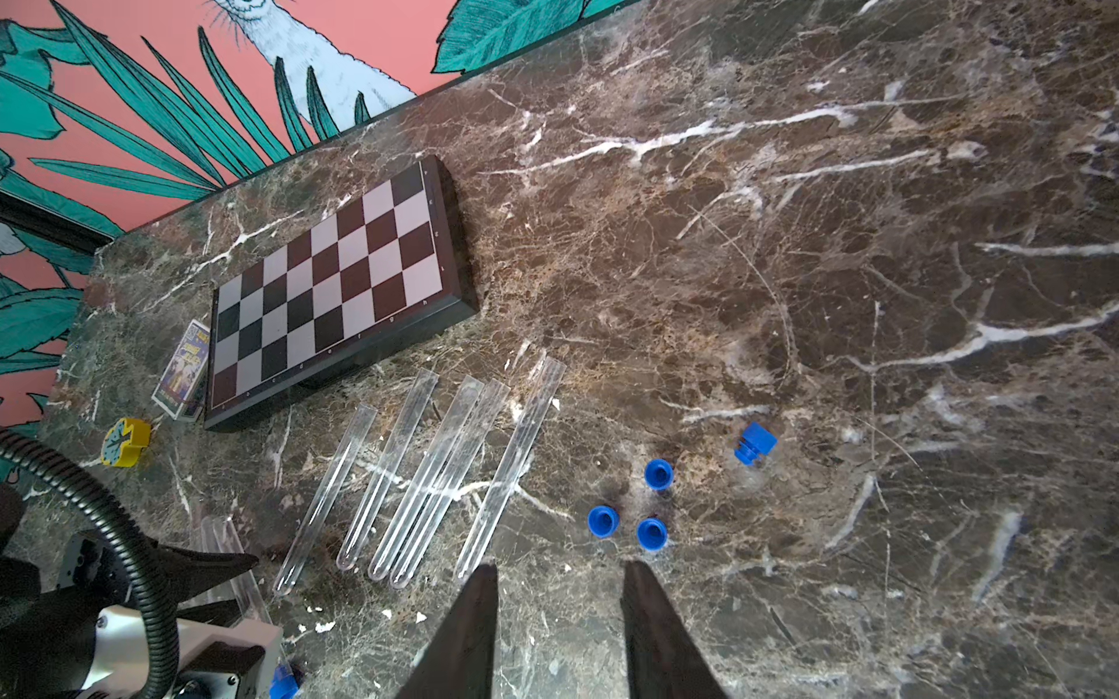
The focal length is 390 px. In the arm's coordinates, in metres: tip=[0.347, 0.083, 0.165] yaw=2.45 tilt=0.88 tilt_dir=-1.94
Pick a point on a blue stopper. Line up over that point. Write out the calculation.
Blue stopper: at (604, 515)
Where the gripper would land: (647, 545)
Gap right in the image ≈ -0.023 m
Gap up in the image ≈ 0.015 m
Image right, in the arm's axes = (cos(yaw), sin(yaw)) = (cos(2.45), sin(2.45)) = (-0.770, 0.638)
Image up, in the arm's axes = (-sin(yaw), cos(yaw)) = (-0.638, -0.770)
Move = gap right × image right + gap up × image up = -0.023 × (-0.770, 0.638) + 0.015 × (-0.638, -0.770) = (0.008, -0.026) m
New position = tip + move = (0.347, 0.083) + (0.008, -0.026) = (0.355, 0.057) m
Distance to move = √(0.008² + (-0.026)²) = 0.027 m
Already lined up (within 0.02 m)? 0.027 ≥ 0.02, so no
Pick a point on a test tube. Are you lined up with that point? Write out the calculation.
Test tube: at (359, 426)
Where the gripper would land: (647, 545)
Gap right in the image ≈ -0.233 m
Gap up in the image ≈ 0.079 m
Image right, in the arm's axes = (cos(yaw), sin(yaw)) = (cos(2.45), sin(2.45)) = (-0.770, 0.638)
Image up, in the arm's axes = (-sin(yaw), cos(yaw)) = (-0.638, -0.770)
Move = gap right × image right + gap up × image up = -0.233 × (-0.770, 0.638) + 0.079 × (-0.638, -0.770) = (0.129, -0.209) m
New position = tip + move = (0.347, 0.083) + (0.129, -0.209) = (0.476, -0.126) m
Distance to move = √(0.129² + (-0.209)²) = 0.246 m
Lined up (within 0.02 m)? 0.246 ≥ 0.02, so no
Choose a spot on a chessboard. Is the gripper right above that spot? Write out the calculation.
Chessboard: at (363, 287)
Where the gripper would land: (647, 545)
Gap right in the image ≈ -0.217 m
Gap up in the image ≈ 0.181 m
Image right, in the arm's axes = (cos(yaw), sin(yaw)) = (cos(2.45), sin(2.45)) = (-0.770, 0.638)
Image up, in the arm's axes = (-sin(yaw), cos(yaw)) = (-0.638, -0.770)
Move = gap right × image right + gap up × image up = -0.217 × (-0.770, 0.638) + 0.181 × (-0.638, -0.770) = (0.052, -0.278) m
New position = tip + move = (0.347, 0.083) + (0.052, -0.278) = (0.399, -0.195) m
Distance to move = √(0.052² + (-0.278)²) = 0.283 m
Lined up (within 0.02 m)? 0.283 ≥ 0.02, so no
